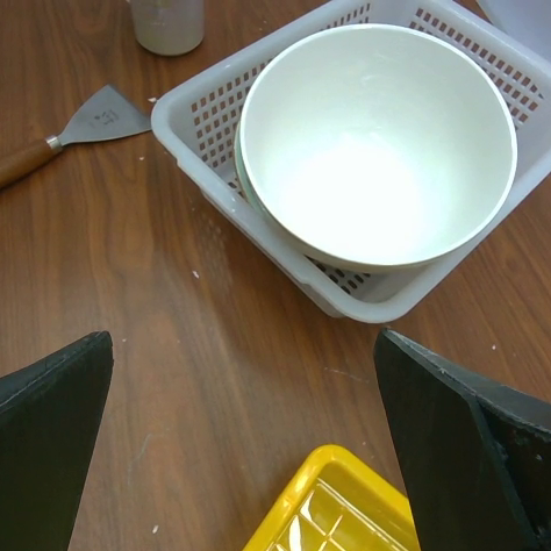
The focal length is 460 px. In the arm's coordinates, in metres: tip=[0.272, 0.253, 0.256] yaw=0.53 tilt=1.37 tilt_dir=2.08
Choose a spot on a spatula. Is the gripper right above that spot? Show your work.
Spatula: pixel (106, 116)
Going straight down, the gripper lands at: (221, 451)
Offset right in the image ≈ -0.136 m
Offset up in the image ≈ 0.346 m
Image right, in the arm's axes = (cos(yaw), sin(yaw)) = (cos(0.53), sin(0.53)) = (0.863, 0.506)
Image up, in the arm's axes = (-sin(yaw), cos(yaw)) = (-0.506, 0.863)
Move = offset right × image right + offset up × image up = -0.136 × (0.863, 0.506) + 0.346 × (-0.506, 0.863) = (-0.292, 0.230) m
New position = tip + move = (0.272, 0.253) + (-0.292, 0.230) = (-0.020, 0.483) m
Distance to move = √((-0.292)² + 0.230²) = 0.372 m
Lined up (within 0.02 m)? 0.372 ≥ 0.02, so no
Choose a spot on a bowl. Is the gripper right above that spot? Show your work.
Bowl: pixel (374, 145)
Going straight down, the gripper lands at: (221, 451)
Offset right in the image ≈ 0.113 m
Offset up in the image ≈ 0.215 m
Image right, in the arm's axes = (cos(yaw), sin(yaw)) = (cos(0.53), sin(0.53)) = (0.863, 0.506)
Image up, in the arm's axes = (-sin(yaw), cos(yaw)) = (-0.506, 0.863)
Move = offset right × image right + offset up × image up = 0.113 × (0.863, 0.506) + 0.215 × (-0.506, 0.863) = (-0.011, 0.243) m
New position = tip + move = (0.272, 0.253) + (-0.011, 0.243) = (0.261, 0.496) m
Distance to move = √((-0.011)² + 0.243²) = 0.243 m
Lined up (within 0.02 m)? 0.243 ≥ 0.02, so no
